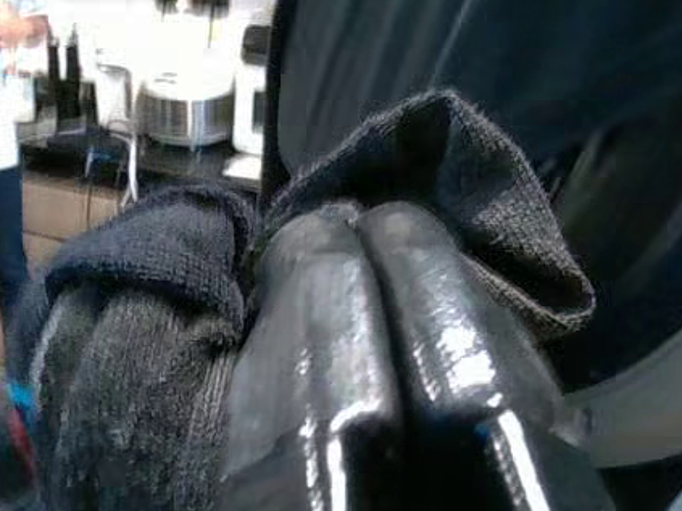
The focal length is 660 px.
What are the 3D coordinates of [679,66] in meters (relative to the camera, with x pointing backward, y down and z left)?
(-0.191, -0.053, -0.095)

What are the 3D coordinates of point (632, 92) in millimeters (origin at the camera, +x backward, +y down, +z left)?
(-199, -48, -86)

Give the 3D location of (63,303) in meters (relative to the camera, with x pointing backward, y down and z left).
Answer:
(-0.086, 0.007, 0.038)

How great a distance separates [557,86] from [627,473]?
15.6 cm

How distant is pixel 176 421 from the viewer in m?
0.073

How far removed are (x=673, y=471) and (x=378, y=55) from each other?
0.228m

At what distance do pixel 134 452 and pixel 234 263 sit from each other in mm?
31

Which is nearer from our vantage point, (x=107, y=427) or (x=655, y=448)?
(x=107, y=427)

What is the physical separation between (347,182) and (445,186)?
0.052 feet

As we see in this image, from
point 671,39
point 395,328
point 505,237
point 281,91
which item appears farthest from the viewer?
point 281,91

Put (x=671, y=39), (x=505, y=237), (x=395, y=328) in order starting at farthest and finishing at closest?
(x=671, y=39) → (x=505, y=237) → (x=395, y=328)

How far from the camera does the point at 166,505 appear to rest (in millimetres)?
70

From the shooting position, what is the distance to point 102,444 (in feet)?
0.239

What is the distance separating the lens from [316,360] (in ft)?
0.196

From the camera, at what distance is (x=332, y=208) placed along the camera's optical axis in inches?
3.90

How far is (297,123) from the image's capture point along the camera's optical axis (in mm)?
439

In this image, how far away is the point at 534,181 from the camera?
0.099 metres

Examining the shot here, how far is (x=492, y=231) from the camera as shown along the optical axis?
9.4 centimetres

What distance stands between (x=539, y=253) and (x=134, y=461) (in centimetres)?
6.0

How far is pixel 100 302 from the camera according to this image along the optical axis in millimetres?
85

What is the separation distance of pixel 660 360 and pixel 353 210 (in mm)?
189

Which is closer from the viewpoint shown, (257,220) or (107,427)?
(107,427)

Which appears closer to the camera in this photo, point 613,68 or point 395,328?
point 395,328
